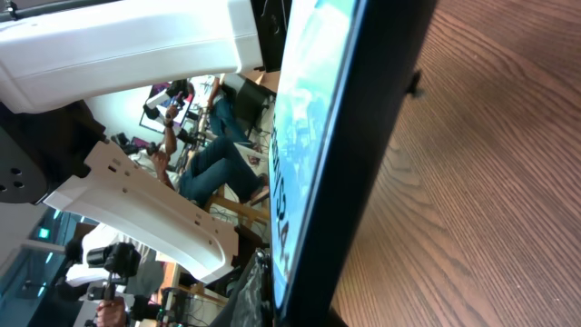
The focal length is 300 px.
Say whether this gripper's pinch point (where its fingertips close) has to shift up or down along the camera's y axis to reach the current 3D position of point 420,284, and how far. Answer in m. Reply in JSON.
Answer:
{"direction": "down", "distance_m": 0.093}

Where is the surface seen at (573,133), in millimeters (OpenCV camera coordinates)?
(234, -23, 239)

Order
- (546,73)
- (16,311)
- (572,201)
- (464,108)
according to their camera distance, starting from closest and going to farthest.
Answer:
(572,201) < (546,73) < (464,108) < (16,311)

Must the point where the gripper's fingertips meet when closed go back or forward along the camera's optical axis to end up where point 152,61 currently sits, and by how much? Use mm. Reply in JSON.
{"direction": "forward", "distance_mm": 95}

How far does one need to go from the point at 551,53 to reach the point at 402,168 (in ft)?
0.609

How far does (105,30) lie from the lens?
0.177 metres

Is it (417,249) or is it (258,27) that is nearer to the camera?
(258,27)

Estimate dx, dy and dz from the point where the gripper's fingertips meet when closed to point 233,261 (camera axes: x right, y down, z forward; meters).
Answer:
(-0.064, 0.083, 0.255)

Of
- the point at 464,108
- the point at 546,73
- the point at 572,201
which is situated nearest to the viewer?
the point at 572,201

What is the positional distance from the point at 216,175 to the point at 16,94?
2.016 meters

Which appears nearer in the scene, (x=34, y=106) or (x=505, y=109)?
(x=34, y=106)

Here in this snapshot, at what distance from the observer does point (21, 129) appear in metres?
0.214

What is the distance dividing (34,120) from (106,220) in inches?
4.13

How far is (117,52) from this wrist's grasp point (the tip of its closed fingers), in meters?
0.175

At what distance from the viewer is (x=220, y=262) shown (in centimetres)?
34.0

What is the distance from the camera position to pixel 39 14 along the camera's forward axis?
0.617ft

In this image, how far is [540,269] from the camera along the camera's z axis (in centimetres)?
22.6

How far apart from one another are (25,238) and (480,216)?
472.9 centimetres

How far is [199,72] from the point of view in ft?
0.645

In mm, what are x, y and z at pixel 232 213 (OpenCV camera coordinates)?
(-460, 426, 2465)

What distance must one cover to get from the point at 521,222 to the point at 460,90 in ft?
0.563

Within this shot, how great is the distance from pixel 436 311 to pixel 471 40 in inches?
12.58

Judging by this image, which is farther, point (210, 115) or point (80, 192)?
point (210, 115)

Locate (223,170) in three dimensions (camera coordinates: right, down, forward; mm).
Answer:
(-476, 62, 2192)

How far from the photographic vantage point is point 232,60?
0.631 feet

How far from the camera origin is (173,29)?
0.179m

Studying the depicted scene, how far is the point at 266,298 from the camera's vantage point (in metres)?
0.067
